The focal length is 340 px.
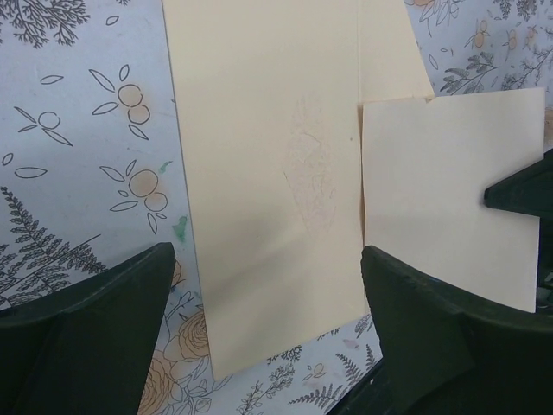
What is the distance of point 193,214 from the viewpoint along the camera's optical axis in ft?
0.530

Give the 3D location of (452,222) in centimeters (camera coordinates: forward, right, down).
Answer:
(21.4, 11.6, 0.8)

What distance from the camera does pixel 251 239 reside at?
0.588 ft

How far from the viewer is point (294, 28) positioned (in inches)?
6.75

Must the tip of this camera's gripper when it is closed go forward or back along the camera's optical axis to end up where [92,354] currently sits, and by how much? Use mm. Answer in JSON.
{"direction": "back", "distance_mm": 68}

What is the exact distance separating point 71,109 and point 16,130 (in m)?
0.020

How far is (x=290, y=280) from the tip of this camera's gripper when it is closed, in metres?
0.054

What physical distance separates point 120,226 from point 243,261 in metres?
0.064

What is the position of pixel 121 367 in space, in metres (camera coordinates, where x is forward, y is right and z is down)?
(0.097, -0.043, 0.045)

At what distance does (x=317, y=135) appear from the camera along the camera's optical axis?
0.621ft

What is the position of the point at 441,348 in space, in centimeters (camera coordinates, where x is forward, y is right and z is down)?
(7.9, 4.1, 3.3)

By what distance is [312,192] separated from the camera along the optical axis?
0.637 ft

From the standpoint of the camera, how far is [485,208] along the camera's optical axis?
211mm

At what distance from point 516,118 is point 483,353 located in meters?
0.189

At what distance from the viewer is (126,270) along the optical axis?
10.7 centimetres

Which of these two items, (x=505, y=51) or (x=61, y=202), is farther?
(x=505, y=51)

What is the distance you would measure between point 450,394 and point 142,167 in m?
0.134

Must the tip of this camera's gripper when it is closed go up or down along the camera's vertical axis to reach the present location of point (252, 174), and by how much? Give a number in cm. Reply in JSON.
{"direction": "up", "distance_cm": 3.7}

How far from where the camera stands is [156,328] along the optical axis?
0.420 ft

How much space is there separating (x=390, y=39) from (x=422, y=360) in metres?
0.188

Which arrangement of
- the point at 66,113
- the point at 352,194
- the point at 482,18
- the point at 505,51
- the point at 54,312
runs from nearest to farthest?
the point at 54,312
the point at 66,113
the point at 352,194
the point at 482,18
the point at 505,51

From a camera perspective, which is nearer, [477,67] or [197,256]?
[197,256]

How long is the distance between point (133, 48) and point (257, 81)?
5.8cm

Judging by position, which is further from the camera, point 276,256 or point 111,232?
point 276,256

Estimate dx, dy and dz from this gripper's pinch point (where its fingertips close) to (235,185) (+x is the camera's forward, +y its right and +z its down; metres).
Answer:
(0.020, -0.016, -0.031)

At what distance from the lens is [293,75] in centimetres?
17.6

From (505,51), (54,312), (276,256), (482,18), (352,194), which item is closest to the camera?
(54,312)
